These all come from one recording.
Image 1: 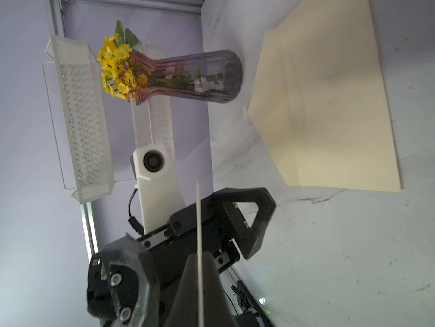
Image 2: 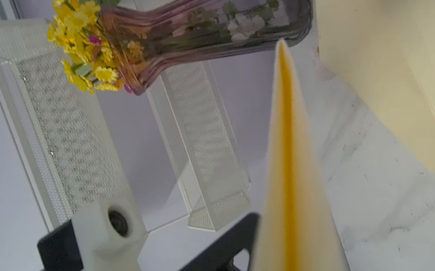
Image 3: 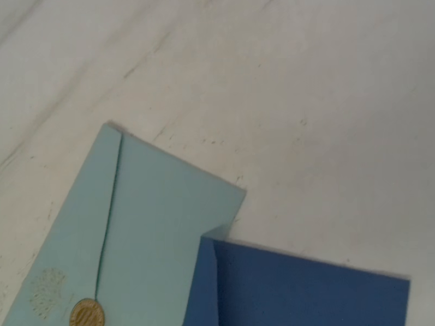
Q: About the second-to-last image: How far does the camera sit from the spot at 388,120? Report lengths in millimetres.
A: Roughly 215 mm.
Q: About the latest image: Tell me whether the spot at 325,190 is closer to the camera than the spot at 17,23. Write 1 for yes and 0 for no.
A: 1
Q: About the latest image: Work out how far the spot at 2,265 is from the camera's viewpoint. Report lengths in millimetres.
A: It's about 247 mm away.
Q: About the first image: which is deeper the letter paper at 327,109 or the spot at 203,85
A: The more distant is the spot at 203,85.
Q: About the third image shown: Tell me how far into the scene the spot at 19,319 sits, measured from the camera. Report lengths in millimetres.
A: Around 230 mm.
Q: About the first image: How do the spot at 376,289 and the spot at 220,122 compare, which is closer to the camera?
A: Going with the spot at 376,289.
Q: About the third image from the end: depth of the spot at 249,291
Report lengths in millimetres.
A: 482 mm or so.
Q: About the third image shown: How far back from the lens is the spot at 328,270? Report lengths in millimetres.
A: Roughly 195 mm.
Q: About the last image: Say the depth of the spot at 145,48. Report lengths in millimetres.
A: Depth: 272 mm.
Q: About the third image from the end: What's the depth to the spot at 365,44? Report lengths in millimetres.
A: About 188 mm.
